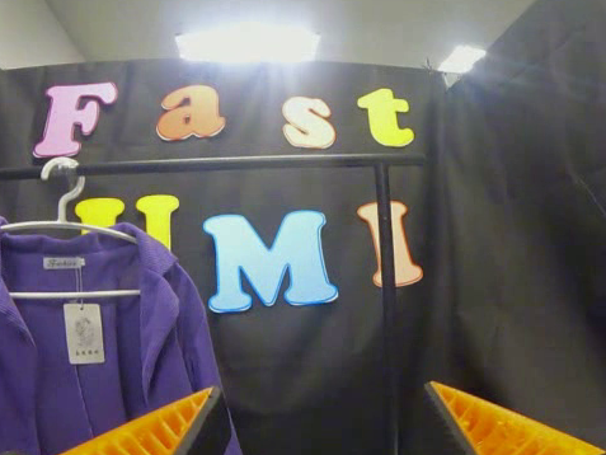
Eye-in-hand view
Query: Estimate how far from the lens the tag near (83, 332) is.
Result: Seen from the camera, the tag near (83, 332) lies at a depth of 445 mm.
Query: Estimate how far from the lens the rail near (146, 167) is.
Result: Seen from the camera, the rail near (146, 167) lies at a depth of 466 mm.
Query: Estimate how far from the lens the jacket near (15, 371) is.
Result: Seen from the camera, the jacket near (15, 371) lies at a depth of 350 mm.
